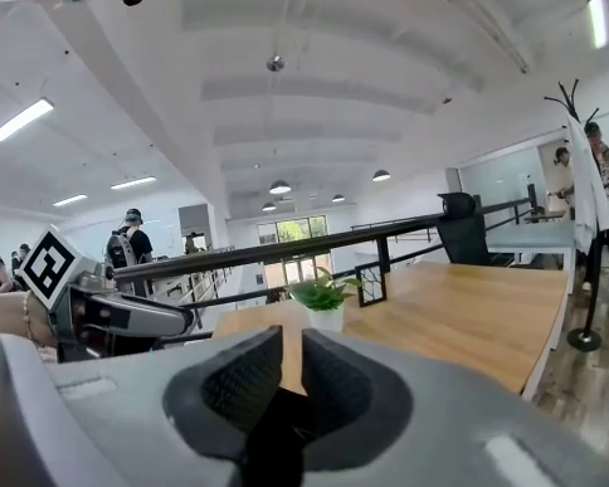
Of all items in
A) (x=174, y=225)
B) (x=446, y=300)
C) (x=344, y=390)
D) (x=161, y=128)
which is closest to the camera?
(x=344, y=390)

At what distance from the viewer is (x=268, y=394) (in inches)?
3.28

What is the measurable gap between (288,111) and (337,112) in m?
1.138

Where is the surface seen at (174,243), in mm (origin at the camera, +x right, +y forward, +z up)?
(-3548, 4520, -34)

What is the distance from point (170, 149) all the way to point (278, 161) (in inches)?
159.75

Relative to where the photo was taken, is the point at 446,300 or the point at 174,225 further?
the point at 174,225

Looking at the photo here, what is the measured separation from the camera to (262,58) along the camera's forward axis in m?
2.047

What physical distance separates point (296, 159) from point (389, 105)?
9.765ft

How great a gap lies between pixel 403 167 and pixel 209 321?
6611mm

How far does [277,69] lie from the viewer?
5.204 ft

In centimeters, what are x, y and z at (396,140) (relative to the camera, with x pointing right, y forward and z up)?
(300.4, 531.5, 324.7)

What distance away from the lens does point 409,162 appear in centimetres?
535.0

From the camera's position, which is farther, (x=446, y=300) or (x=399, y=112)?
(x=399, y=112)

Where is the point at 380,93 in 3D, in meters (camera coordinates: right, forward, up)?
(1.687, 3.269, 3.162)

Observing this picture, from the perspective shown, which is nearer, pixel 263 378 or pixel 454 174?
pixel 263 378

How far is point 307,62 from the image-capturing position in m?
2.266

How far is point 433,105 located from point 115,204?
879.6 cm

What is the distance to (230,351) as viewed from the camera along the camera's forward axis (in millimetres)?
69

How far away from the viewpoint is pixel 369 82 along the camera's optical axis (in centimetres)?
290.6

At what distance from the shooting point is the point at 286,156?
203.86 inches

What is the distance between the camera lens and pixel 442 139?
411.3 centimetres

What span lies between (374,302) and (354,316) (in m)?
0.121

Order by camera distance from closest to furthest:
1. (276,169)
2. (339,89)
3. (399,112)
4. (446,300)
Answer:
(446,300) → (339,89) → (399,112) → (276,169)
